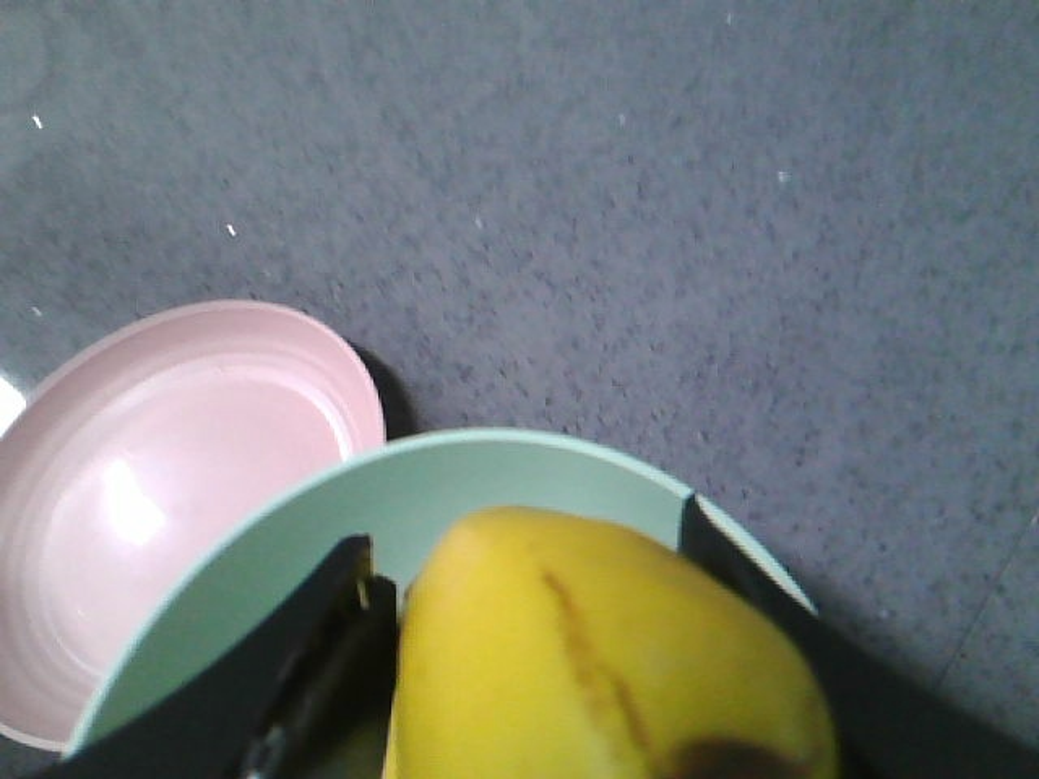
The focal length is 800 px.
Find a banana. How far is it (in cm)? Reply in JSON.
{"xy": [572, 649], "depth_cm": 7.1}
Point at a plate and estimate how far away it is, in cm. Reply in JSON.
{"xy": [206, 406], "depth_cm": 37.6}
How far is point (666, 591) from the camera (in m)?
0.080
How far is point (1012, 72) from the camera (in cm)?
38.5
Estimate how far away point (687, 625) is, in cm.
7.5
